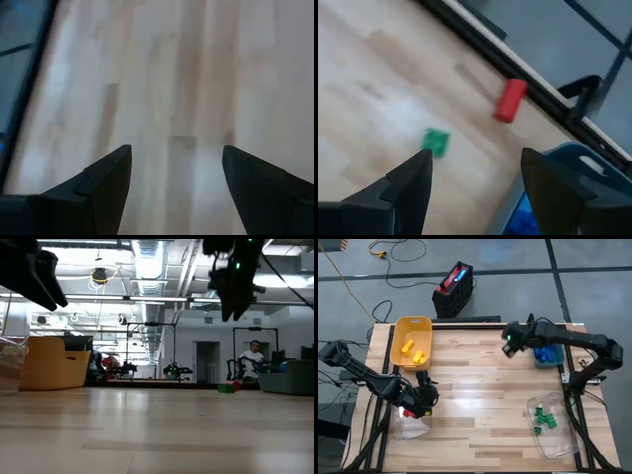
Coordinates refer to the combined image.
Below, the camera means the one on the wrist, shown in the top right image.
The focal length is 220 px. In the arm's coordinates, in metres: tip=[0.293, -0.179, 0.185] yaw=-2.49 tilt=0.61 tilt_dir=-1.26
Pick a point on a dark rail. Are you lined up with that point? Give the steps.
Dark rail: pixel (532, 87)
Spot straight below the gripper: (430, 164)
Error right in the picture ~ 0.150 m
Error up in the picture ~ 0.116 m
Picture right, in the arm's axes = (cos(yaw), sin(yaw)) = (cos(-2.49), sin(-2.49)) = (-0.795, -0.606)
Picture up, in the arm's axes = (-sin(yaw), cos(yaw)) = (0.606, -0.795)
Move = error right * picture right + error up * picture up = 0.150 * (-0.795, -0.606) + 0.116 * (0.606, -0.795) = (-0.049, -0.183) m
Goal = tip + move = (0.293, -0.179) + (-0.049, -0.183) = (0.244, -0.362) m
Length of the move = sqrt((-0.049)**2 + (-0.183)**2) = 0.189 m
Lined up (within 0.02 m)? 0.189 >= 0.02, so no
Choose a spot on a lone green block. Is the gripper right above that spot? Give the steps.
Lone green block: pixel (436, 141)
Spot straight below the gripper: (430, 164)
Error right in the picture ~ 0.004 m
Error up in the picture ~ 0.028 m
Picture right, in the arm's axes = (cos(yaw), sin(yaw)) = (cos(-2.49), sin(-2.49)) = (-0.795, -0.606)
Picture up, in the arm's axes = (-sin(yaw), cos(yaw)) = (0.606, -0.795)
Move = error right * picture right + error up * picture up = 0.004 * (-0.795, -0.606) + 0.028 * (0.606, -0.795) = (0.014, -0.025) m
Goal = tip + move = (0.293, -0.179) + (0.014, -0.025) = (0.307, -0.204) m
Length of the move = sqrt(0.014**2 + (-0.025)**2) = 0.029 m
Lined up (within 0.02 m)? 0.029 >= 0.02, so no
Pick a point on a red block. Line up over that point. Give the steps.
Red block: pixel (510, 100)
Spot straight below the gripper: (430, 164)
Error right in the picture ~ 0.108 m
Error up in the picture ~ 0.089 m
Picture right, in the arm's axes = (cos(yaw), sin(yaw)) = (cos(-2.49), sin(-2.49)) = (-0.795, -0.606)
Picture up, in the arm's axes = (-sin(yaw), cos(yaw)) = (0.606, -0.795)
Move = error right * picture right + error up * picture up = 0.108 * (-0.795, -0.606) + 0.089 * (0.606, -0.795) = (-0.032, -0.136) m
Goal = tip + move = (0.293, -0.179) + (-0.032, -0.136) = (0.261, -0.315) m
Length of the move = sqrt((-0.032)**2 + (-0.136)**2) = 0.140 m
Lined up to begin with (within 0.02 m)? 0.140 >= 0.02, so no
